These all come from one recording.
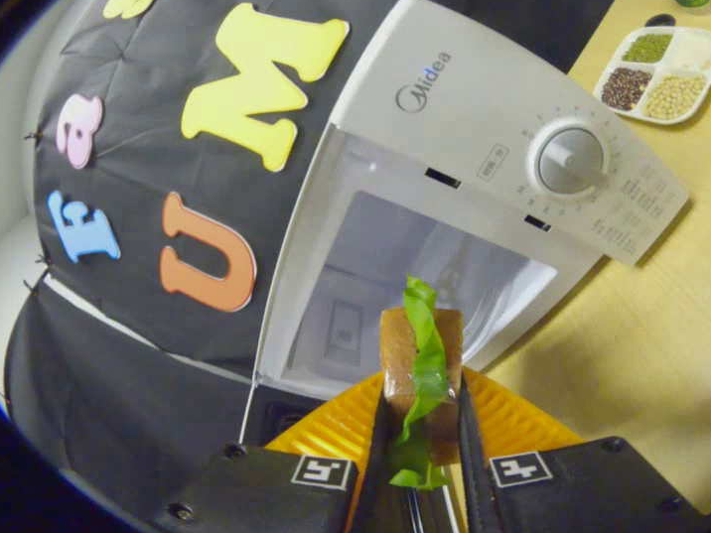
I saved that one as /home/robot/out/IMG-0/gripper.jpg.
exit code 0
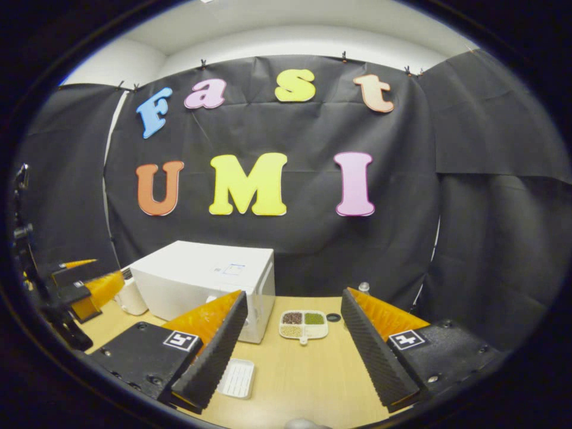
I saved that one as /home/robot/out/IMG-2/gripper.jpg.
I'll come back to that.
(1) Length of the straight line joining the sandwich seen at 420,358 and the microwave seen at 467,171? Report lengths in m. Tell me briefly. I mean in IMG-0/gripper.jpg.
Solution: It comes to 0.103 metres.
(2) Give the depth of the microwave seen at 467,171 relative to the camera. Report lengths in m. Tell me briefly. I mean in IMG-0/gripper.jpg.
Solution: Roughly 0.144 metres from the viewpoint.
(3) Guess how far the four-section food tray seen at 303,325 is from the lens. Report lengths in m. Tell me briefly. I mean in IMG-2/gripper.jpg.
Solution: It's 0.541 metres away.
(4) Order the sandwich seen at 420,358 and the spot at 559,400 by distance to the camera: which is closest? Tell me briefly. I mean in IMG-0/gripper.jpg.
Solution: The sandwich seen at 420,358.
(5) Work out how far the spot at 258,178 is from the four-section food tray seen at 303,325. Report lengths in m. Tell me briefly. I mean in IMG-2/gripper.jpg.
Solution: Roughly 0.688 metres in a straight line.
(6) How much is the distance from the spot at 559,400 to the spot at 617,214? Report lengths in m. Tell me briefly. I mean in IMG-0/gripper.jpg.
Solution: ~0.203 metres
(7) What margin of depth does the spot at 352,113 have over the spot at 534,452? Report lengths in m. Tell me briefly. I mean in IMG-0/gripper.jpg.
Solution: 0.070 metres behind.
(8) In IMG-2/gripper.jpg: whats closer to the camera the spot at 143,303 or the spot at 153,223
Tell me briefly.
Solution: The spot at 143,303 sits closer.
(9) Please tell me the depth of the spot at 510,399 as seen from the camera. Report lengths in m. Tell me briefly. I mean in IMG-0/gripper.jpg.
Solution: Its depth is about 0.100 metres.
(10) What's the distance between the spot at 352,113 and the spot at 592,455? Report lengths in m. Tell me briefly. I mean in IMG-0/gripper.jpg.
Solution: Roughly 0.169 metres.
